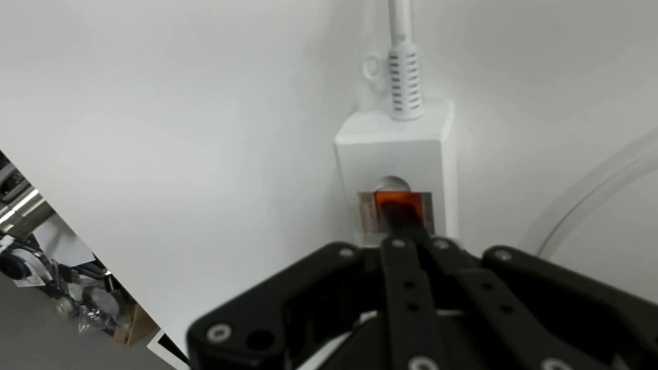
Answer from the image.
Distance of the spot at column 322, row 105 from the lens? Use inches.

7.8 in

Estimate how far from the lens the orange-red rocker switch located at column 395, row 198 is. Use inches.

6.5 in

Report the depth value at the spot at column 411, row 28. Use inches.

6.0 in

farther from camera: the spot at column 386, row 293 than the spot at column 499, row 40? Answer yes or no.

no

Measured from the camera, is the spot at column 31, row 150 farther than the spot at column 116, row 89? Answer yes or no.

yes

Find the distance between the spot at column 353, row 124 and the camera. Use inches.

6.7 in

